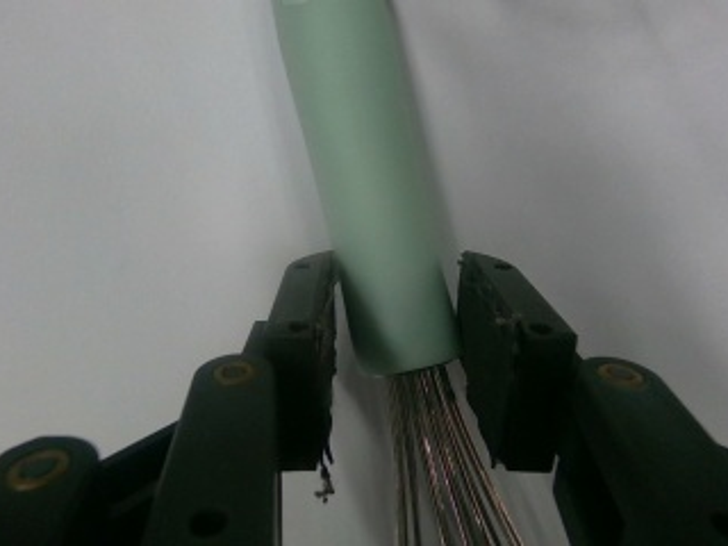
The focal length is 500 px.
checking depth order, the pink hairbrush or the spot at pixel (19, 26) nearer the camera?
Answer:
No pink hairbrush in this image.
What's the straight distance from the spot at pixel (710, 201) over to the spot at pixel (183, 356)? I need it in cm.
Answer:
Roughly 13.5 cm.
Measure the straight-line distance from the spot at pixel (453, 460) to the spot at pixel (296, 96). I need it in cm.
Answer:
Roughly 7.8 cm.
Between the green handle and the spot at pixel (583, 119), which is further from where the shot was taken?
Answer:
The spot at pixel (583, 119).
